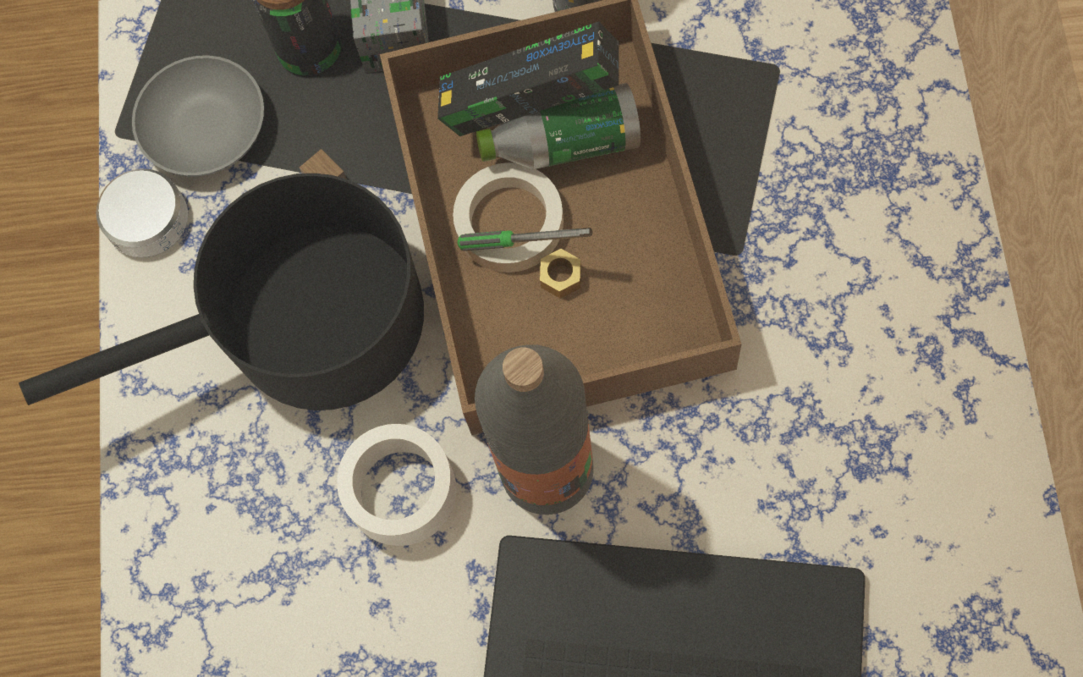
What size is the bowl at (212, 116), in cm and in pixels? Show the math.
Physical size ≈ 13.2 cm
Edges: (132, 116), (262, 116)
Size in pixels = 262 − 132 = 130 px
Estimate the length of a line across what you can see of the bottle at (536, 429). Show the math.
Physical size ≈ 8.6 cm
Edges: (485, 436), (588, 423)
Size in pixels = √((588 − 485)² + (436 − 423)²) = 104 px
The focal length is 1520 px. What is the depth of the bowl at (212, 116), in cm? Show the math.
Distance = focal length × physical size / size in pixels = 1520 × 13.2 / 130 = 154.3 cm
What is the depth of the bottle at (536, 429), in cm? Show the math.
Distance = focal length × physical size / size in pixels = 1520 × 8.6 / 104 = 125.7 cm
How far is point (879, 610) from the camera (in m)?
1.363
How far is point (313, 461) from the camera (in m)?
1.442
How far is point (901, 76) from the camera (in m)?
1.536
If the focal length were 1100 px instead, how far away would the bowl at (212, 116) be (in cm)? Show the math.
Distance = focal length × physical size / size in pixels = 1100 × 13.2 / 130 = 111.7 cm
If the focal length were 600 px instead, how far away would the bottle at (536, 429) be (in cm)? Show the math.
Distance = focal length × physical size / size in pixels = 600 × 8.6 / 104 = 49.6 cm
